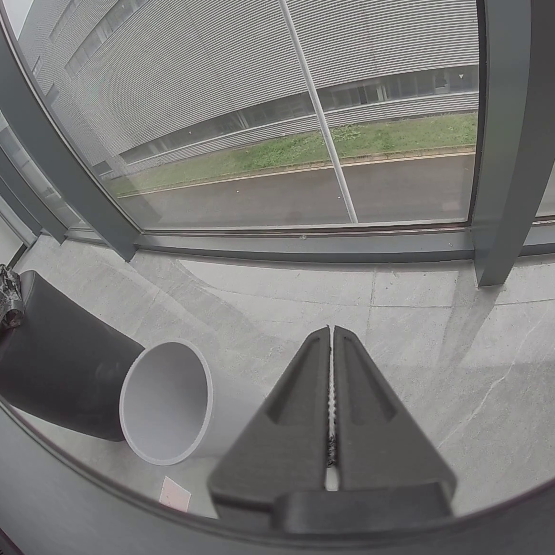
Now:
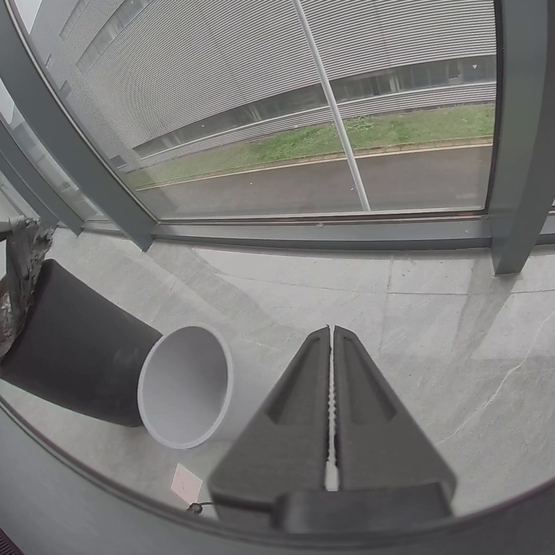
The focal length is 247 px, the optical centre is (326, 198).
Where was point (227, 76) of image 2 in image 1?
[214, 83]
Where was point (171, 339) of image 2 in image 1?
[152, 354]
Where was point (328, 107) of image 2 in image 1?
[315, 116]
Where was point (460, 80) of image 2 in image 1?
[446, 89]
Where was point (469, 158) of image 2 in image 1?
[454, 167]
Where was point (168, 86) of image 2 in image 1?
[154, 91]
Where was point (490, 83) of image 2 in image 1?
[475, 92]
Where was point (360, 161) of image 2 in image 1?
[346, 169]
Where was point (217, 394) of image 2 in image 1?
[199, 409]
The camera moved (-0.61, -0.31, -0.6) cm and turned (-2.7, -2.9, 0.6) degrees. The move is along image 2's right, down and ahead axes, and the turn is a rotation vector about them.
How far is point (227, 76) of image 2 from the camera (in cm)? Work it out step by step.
In image 1: (214, 83)
Lens distortion: too large to triangulate
Depth by eye ≈ 50.8 cm
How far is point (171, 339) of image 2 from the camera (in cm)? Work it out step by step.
In image 1: (152, 354)
Lens distortion: too large to triangulate
Depth by eye ≈ 40.0 cm
